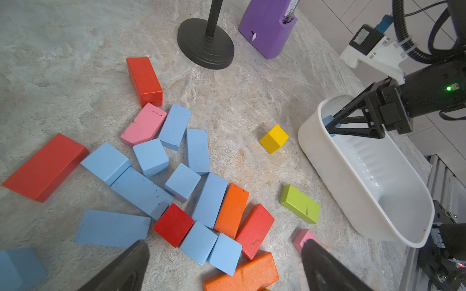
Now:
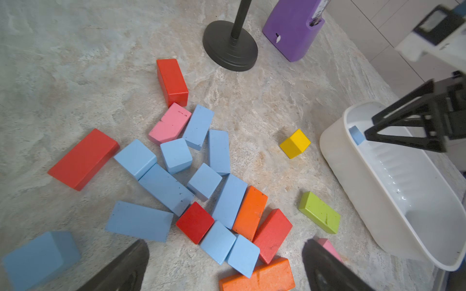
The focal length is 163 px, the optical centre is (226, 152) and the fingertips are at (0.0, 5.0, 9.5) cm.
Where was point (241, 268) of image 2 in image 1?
[224, 267]
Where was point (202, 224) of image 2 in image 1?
[181, 226]
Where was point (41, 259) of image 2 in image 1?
out of view
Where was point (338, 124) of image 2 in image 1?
[313, 117]
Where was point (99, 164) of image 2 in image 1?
[65, 171]
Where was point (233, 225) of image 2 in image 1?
[215, 224]
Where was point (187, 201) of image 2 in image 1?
[165, 204]
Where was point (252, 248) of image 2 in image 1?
[234, 245]
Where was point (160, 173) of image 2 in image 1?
[134, 176]
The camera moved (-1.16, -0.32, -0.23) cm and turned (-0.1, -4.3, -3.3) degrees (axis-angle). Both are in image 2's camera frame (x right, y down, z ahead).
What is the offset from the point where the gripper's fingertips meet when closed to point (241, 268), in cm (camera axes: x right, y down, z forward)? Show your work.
Match in image 1: (224, 267)
Lens distortion: small
Without the rotation = (224, 267) rotated by (0.1, 4.3, 3.3) degrees = (230, 267)
Disparity in x = 230 − 241 = -11 px
Pixels from centre = 230 − 226 = 4 px
Depth = (focal length × move right − pixels from centre × move ahead) / disparity = (163 × (-1.16) − 4 × (-0.23)) / (-11) = (-189.08 − (-0.92)) / (-11) = -188.16 / (-11) = 17.1 cm
Right of the camera ≈ 1.6 cm
Down from the camera ≈ 11.5 cm
Offset = (right, down, depth) − fingertips = (1.6, 11.5, 17.1) − (0.0, 5.0, 9.5) = (1.6, 6.5, 7.6) cm
Is that point where the fingertips would close? no
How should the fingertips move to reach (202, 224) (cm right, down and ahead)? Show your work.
Match in image 1: (181, 226)
Lens distortion: small
Without the rotation = (181, 226) rotated by (0.1, 4.3, 3.3) degrees = (190, 222)
Disparity in x = 190 − 202 = -12 px
Pixels from centre = 190 − 226 = -36 px
Depth = (focal length × move right − pixels from centre × move ahead) / disparity = (163 × (-1.16) − (-36) × (-0.23)) / (-12) = (-189.08 − 8.28) / (-12) = -197.36 / (-12) = 16.4 cm
Right of the camera ≈ -2.4 cm
Down from the camera ≈ 6.8 cm
Offset = (right, down, depth) − fingertips = (-2.4, 6.8, 16.4) − (0.0, 5.0, 9.5) = (-2.4, 1.8, 6.9) cm
Is that point where the fingertips would close? no
